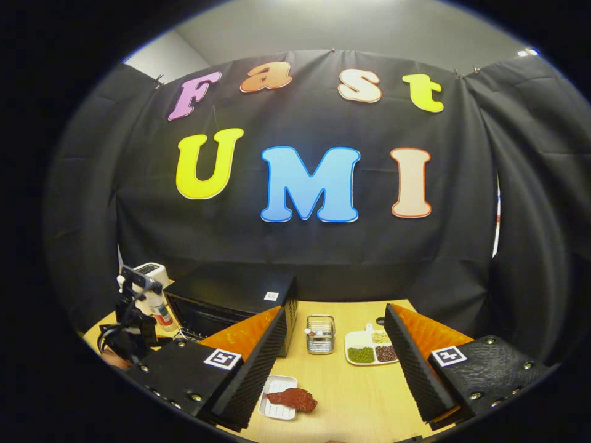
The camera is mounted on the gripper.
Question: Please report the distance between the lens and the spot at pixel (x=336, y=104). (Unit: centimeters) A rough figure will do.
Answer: 63

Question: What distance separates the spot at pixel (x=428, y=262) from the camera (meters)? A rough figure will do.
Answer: 0.63

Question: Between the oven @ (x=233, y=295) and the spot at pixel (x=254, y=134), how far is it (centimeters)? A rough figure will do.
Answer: 62

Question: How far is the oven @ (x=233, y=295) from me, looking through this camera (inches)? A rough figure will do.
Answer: 18

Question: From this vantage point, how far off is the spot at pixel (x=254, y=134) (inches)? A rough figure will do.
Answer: 27

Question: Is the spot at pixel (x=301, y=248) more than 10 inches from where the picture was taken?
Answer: yes

